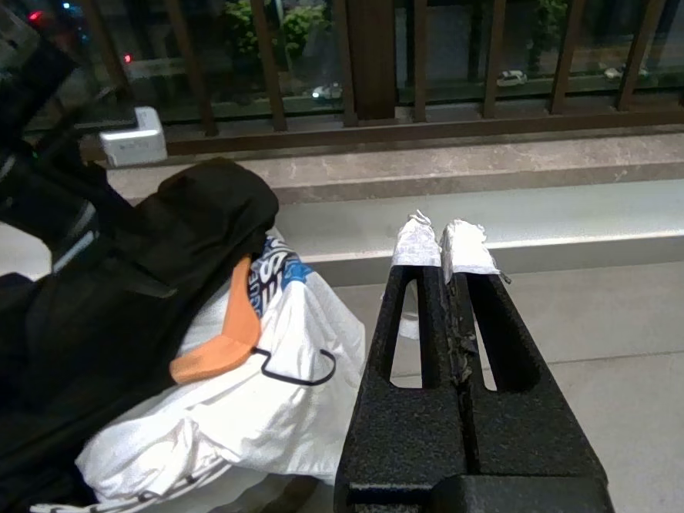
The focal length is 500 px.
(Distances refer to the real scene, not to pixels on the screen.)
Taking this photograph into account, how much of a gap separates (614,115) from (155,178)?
2.732 feet

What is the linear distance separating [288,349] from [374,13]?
22.41 inches

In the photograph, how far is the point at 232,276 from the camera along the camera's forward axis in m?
0.61

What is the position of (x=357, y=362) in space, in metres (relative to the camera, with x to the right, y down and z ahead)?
(0.019, 0.124, 0.592)

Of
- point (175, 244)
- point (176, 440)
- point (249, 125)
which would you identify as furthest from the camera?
point (249, 125)

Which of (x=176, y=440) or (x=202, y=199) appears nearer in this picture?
(x=176, y=440)

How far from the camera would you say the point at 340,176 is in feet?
2.92

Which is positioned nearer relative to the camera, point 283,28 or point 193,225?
point 193,225

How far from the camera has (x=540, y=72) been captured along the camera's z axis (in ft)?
2.82

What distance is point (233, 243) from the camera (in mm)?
640

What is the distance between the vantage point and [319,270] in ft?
3.38

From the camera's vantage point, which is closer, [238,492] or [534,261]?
[238,492]

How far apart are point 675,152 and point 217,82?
0.82 meters

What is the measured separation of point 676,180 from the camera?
866 millimetres

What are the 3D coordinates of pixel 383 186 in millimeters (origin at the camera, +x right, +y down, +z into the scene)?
(76, -125, 877)

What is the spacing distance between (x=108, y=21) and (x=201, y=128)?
8.36 inches

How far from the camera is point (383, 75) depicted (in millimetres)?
863

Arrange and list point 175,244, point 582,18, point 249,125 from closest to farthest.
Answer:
point 175,244 → point 582,18 → point 249,125

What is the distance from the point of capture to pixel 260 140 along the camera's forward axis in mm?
917

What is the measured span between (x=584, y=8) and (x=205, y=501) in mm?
862

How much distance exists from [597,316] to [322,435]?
633 mm

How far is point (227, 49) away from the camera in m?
0.87

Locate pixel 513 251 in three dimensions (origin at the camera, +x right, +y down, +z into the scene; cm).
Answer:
(34.8, -1.1, 98.3)
